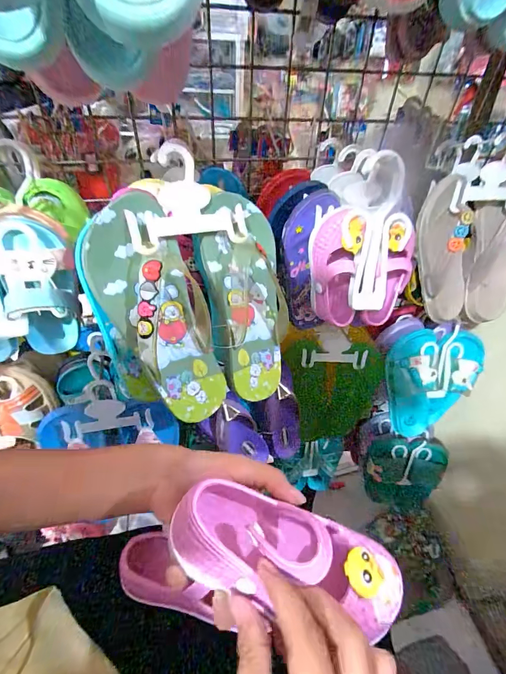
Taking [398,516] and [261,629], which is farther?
[398,516]

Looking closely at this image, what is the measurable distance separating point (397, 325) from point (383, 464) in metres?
0.34

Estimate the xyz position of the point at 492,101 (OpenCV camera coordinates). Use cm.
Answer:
(35.0, -34.4, 47.2)

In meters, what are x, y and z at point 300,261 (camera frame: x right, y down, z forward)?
(0.061, -0.097, 0.418)

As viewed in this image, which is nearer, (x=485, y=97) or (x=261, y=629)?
(x=261, y=629)

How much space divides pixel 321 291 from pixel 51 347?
11.98 inches

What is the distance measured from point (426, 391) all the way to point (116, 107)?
24.58 inches

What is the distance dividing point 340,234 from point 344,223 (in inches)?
0.45

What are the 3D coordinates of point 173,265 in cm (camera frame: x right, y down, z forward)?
(-7.4, -6.6, 30.5)

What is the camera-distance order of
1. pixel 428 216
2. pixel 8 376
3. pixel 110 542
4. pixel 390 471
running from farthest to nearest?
pixel 390 471, pixel 8 376, pixel 428 216, pixel 110 542

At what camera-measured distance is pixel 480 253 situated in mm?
475

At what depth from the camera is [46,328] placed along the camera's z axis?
0.35 meters

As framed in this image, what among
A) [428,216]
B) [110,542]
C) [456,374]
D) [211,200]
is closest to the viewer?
[211,200]

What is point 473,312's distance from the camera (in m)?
0.50

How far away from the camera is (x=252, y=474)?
9.24 inches

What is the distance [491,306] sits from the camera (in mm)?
489

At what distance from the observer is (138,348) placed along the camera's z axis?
0.964 feet

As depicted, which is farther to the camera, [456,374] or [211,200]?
[456,374]

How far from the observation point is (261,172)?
19.16 inches

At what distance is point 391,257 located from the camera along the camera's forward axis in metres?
0.37

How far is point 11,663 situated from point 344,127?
2.215 feet

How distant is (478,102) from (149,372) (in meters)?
0.59

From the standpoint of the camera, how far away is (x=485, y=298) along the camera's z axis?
0.49 meters
